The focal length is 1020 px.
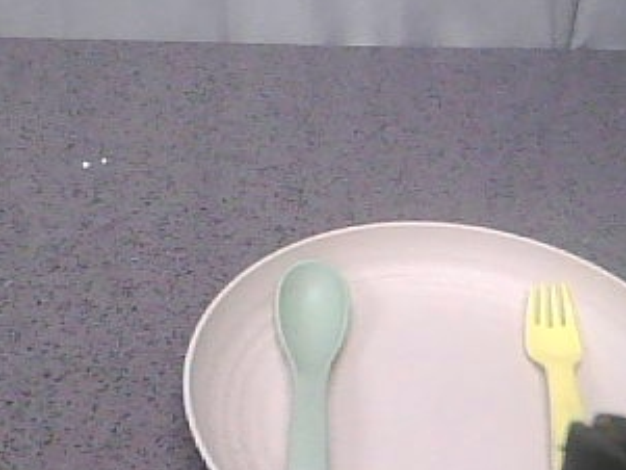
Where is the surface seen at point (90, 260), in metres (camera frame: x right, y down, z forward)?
(-0.118, 0.014, 0.537)

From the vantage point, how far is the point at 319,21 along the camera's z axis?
0.760 m

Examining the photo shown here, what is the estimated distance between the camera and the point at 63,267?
0.533 metres

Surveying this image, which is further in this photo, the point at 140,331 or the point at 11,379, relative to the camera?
the point at 140,331

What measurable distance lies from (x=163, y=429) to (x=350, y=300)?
0.109 m

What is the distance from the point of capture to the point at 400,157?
0.634m

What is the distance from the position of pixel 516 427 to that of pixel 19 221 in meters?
0.293

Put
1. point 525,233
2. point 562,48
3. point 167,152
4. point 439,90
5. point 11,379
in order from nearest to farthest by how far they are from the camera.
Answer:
point 11,379
point 525,233
point 167,152
point 439,90
point 562,48

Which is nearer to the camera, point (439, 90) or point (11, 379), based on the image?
point (11, 379)

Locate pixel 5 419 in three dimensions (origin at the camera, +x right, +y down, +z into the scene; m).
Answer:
(-0.134, 0.080, 0.442)

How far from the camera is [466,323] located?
1.624ft

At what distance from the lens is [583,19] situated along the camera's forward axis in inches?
29.90

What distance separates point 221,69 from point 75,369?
31.8 cm

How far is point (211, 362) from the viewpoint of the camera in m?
0.443

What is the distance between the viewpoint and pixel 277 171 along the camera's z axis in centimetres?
61.6

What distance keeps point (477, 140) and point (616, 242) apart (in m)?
0.127

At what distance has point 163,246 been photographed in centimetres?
54.9

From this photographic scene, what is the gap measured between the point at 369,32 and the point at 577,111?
16.9 centimetres

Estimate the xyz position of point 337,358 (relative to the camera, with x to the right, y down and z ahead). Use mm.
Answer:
(12, 57, 473)

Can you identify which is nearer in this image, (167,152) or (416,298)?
(416,298)

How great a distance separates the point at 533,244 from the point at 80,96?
0.338 m

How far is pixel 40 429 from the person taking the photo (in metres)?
0.437

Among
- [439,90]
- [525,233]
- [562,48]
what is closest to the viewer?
[525,233]
